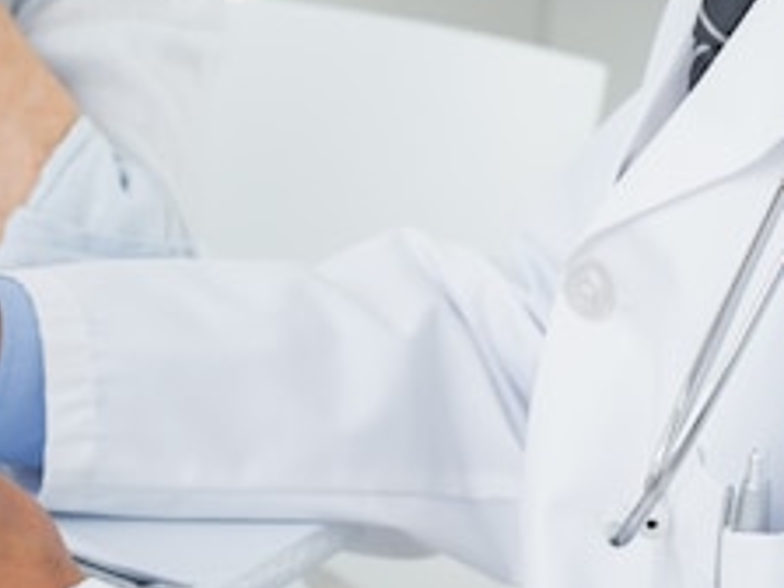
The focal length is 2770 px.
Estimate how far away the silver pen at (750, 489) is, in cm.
97.0
